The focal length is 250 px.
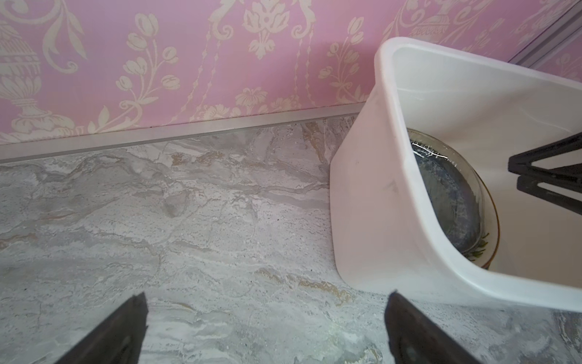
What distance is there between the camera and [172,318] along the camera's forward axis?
25.0 centimetres

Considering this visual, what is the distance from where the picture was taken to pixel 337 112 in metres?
0.46

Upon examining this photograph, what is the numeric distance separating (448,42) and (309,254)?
0.42 metres

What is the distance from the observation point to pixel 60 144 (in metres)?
0.29

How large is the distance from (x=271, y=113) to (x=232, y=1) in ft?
0.64

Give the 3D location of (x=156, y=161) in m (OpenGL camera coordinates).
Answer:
(-0.183, 0.026, -0.316)

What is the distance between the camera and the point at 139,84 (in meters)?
0.29

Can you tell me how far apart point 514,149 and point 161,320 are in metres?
0.50

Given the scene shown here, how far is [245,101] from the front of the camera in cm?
38.1

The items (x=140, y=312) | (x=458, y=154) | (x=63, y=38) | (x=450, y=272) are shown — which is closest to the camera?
(x=140, y=312)

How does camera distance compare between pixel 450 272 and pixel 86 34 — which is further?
pixel 86 34

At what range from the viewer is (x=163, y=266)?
26.7 cm

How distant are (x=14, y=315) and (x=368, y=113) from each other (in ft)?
1.31

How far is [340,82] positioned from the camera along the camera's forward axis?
427mm

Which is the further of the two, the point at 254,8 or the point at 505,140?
the point at 505,140

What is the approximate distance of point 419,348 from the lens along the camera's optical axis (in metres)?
0.08

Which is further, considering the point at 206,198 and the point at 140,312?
the point at 206,198

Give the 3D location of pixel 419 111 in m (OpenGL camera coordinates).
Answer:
(0.164, 0.087, -0.333)

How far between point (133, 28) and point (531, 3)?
0.61m

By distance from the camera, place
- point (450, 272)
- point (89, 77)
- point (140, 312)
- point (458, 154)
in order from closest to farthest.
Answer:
point (140, 312)
point (450, 272)
point (89, 77)
point (458, 154)

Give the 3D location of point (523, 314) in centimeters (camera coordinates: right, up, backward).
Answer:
(30.5, -16.2, -37.0)

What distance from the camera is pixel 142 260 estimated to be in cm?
26.3

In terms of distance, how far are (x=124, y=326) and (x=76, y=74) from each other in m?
0.30
